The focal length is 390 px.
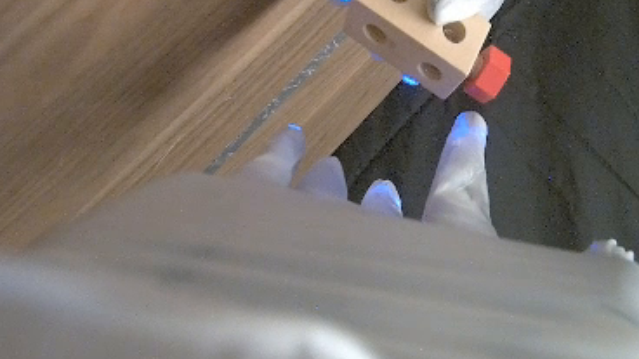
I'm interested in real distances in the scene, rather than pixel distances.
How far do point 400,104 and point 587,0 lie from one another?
1.278 ft

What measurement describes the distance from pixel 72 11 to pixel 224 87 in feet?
0.391

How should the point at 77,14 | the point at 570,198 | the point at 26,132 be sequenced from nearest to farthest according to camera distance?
1. the point at 77,14
2. the point at 26,132
3. the point at 570,198

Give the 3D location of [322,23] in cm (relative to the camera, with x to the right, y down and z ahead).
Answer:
(0.4, -12.3, 32.7)

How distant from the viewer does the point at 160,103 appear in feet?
0.893

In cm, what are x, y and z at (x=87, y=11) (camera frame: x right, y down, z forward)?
(-10.0, -7.1, 19.5)

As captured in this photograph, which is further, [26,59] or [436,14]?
[26,59]

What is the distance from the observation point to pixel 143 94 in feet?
0.839

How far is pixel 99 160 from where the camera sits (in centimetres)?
27.5

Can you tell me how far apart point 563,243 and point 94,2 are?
2.008 ft

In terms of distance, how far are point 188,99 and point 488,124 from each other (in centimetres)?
46.9

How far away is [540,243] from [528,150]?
0.138m

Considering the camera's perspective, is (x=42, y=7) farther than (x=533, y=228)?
No

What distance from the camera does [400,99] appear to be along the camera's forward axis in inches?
24.03

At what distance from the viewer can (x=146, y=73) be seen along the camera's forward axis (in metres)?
0.246

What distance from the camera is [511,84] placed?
58.6 cm

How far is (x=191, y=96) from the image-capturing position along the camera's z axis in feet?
0.942

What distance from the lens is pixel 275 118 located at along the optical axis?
1.311 feet

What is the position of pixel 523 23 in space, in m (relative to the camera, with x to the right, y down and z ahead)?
(0.354, -0.252, 0.596)

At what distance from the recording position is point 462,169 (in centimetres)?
12.9

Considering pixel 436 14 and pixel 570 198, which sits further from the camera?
pixel 570 198

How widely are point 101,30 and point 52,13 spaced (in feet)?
0.072

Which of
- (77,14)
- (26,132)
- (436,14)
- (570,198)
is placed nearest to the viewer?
(436,14)
